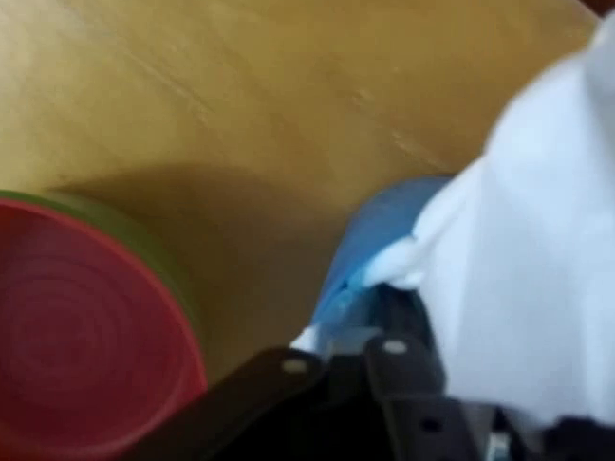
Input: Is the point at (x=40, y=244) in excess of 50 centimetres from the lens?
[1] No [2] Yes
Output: 1
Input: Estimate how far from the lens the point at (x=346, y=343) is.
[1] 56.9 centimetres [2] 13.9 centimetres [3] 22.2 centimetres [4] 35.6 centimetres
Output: 2
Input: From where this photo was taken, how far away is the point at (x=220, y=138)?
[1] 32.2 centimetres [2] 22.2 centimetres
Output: 2
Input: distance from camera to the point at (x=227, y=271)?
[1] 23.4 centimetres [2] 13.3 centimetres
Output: 1
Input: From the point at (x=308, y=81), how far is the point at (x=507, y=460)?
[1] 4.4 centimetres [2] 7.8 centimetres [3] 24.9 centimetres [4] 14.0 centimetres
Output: 4
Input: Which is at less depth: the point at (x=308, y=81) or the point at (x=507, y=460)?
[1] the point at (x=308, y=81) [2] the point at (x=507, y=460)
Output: 2
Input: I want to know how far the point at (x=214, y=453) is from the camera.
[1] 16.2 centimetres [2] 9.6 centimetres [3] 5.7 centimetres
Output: 2
